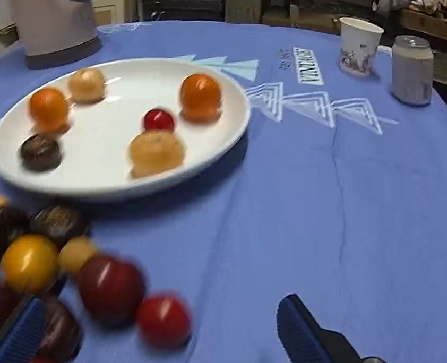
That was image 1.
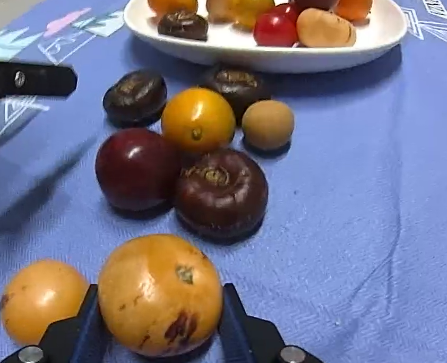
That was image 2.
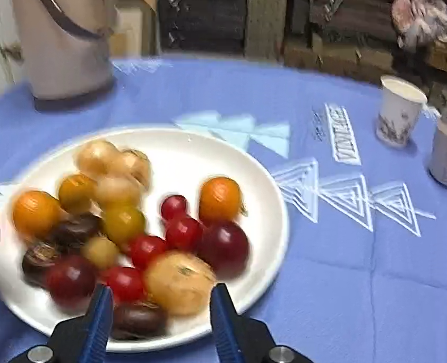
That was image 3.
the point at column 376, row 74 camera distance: 48.2 inches
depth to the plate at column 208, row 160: 13.7 inches
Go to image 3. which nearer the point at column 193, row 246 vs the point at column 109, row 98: the point at column 193, row 246
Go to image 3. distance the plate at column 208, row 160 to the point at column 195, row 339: 7.6 inches
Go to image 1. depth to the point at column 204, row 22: 26.9 inches
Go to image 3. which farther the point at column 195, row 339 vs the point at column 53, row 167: the point at column 53, row 167
